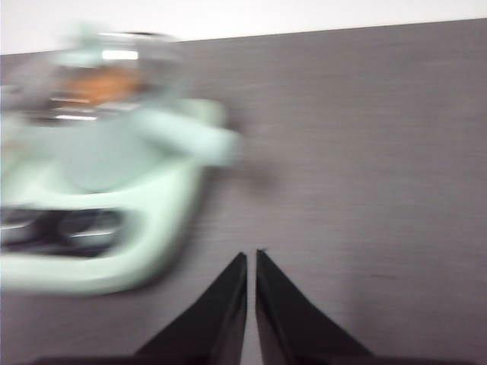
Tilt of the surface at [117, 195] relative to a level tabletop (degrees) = 1
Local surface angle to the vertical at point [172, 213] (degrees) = 3
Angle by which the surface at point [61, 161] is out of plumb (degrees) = 0
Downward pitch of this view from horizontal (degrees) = 44
